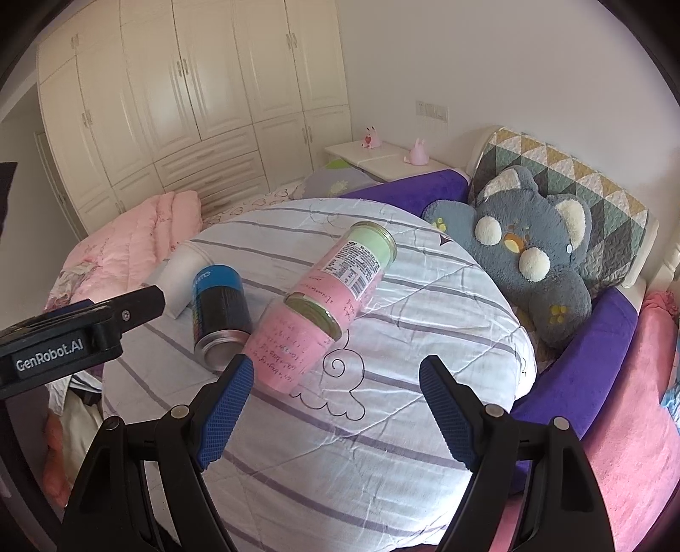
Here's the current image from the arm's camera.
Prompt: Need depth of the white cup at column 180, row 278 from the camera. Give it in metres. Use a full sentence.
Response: From where the picture was taken, the white cup at column 180, row 278 is about 0.296 m away.

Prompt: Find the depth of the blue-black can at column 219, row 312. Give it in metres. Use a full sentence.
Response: From the viewpoint of this photo, the blue-black can at column 219, row 312 is 0.231 m away.

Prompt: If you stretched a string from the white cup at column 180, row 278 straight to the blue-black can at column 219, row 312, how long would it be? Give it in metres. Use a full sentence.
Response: A straight line from the white cup at column 180, row 278 to the blue-black can at column 219, row 312 would be 0.116 m long.

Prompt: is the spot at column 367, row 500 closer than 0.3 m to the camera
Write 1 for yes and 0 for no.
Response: 1

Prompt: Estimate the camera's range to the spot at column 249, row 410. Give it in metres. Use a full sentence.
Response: Seen from the camera, the spot at column 249, row 410 lies at a depth of 0.215 m.

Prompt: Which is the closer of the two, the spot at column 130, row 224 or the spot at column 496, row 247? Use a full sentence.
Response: Of the spot at column 130, row 224 and the spot at column 496, row 247, the shallower in depth is the spot at column 496, row 247.

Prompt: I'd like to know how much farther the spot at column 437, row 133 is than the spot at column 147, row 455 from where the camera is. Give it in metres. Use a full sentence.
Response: From the camera, the spot at column 437, row 133 is more distant than the spot at column 147, row 455 by 1.074 m.

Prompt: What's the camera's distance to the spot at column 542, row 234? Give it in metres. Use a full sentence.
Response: From the lens, the spot at column 542, row 234 is about 0.528 m away.

